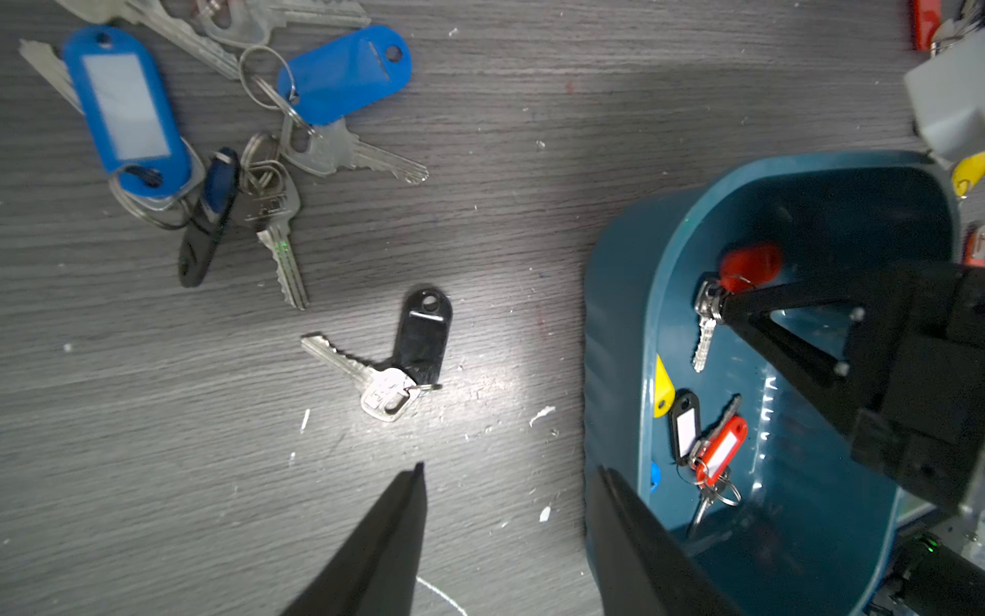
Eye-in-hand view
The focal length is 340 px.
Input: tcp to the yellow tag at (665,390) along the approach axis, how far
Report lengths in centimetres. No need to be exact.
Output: 9 centimetres
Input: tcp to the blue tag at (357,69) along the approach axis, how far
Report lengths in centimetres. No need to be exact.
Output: 8 centimetres
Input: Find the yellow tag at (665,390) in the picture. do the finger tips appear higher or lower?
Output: lower
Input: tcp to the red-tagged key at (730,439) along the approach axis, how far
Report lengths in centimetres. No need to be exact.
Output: 9 centimetres
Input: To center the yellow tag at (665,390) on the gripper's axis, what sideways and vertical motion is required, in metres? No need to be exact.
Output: 0.10 metres right, 0.05 metres down
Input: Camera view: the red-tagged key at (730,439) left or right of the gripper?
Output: right
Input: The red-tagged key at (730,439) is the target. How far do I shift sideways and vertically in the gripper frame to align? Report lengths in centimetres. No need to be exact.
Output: 15 centimetres right, 9 centimetres down
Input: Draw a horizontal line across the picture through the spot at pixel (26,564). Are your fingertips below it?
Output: no
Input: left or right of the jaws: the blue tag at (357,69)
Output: left
